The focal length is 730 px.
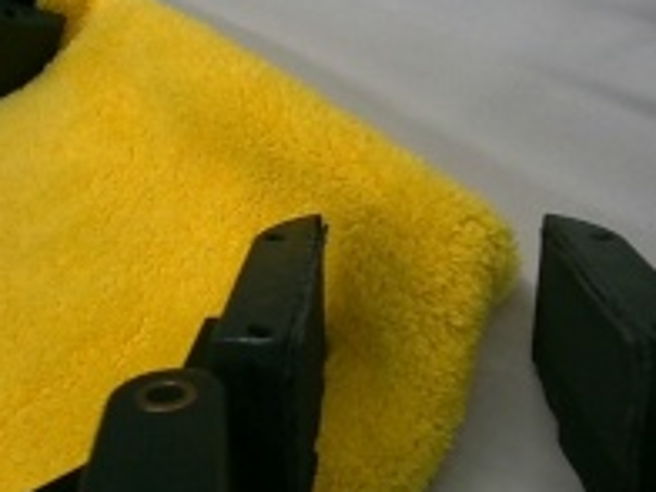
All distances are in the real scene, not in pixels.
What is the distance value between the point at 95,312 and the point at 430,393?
5.3 centimetres

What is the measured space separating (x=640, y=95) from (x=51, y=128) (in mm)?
114

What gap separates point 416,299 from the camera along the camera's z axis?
3.73 inches

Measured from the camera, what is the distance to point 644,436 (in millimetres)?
69

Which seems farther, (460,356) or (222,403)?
(460,356)

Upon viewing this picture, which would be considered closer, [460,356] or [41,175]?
[460,356]

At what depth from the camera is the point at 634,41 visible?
0.137 m

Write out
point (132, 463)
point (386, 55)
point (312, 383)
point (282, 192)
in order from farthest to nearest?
1. point (386, 55)
2. point (282, 192)
3. point (312, 383)
4. point (132, 463)

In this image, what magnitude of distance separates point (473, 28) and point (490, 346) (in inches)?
2.88

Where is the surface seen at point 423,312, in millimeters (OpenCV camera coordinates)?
(12, 9, 94)

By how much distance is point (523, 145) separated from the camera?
13.3cm

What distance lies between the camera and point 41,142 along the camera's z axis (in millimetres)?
145

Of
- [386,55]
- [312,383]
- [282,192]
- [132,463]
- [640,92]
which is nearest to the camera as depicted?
[132,463]

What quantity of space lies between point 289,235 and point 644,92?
80 mm

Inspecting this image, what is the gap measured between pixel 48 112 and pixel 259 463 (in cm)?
10.9

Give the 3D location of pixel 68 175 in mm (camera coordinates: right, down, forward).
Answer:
(-47, -13, 135)

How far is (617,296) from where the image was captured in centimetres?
7.4

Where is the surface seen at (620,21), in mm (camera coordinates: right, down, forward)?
(58, -45, 140)

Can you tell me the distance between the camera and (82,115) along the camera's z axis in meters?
0.146

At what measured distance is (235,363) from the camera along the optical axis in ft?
0.228

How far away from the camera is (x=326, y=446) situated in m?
0.092

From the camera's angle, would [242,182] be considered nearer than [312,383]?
No

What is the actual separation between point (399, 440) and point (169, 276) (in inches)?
1.72
